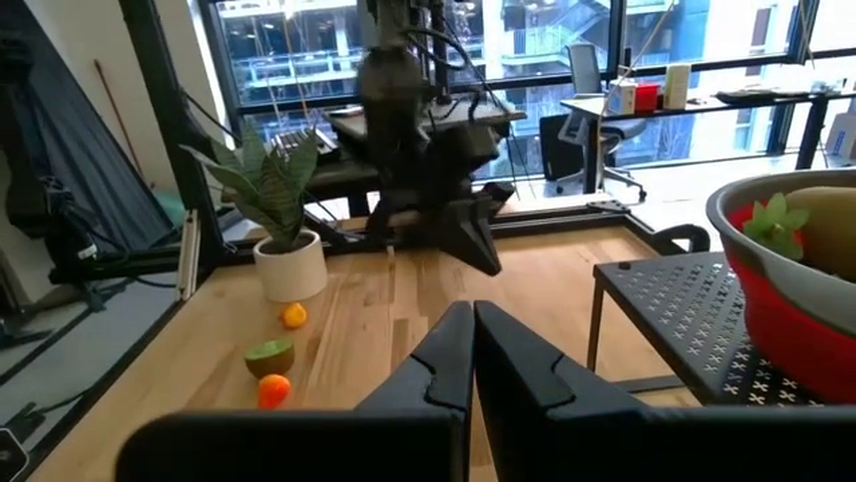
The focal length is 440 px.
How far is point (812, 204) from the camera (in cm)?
24.0
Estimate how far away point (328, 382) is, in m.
0.460
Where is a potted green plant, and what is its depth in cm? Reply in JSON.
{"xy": [262, 174], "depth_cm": 55.6}
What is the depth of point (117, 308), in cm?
243.3
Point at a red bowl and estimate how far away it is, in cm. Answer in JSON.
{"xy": [807, 348], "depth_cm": 19.5}
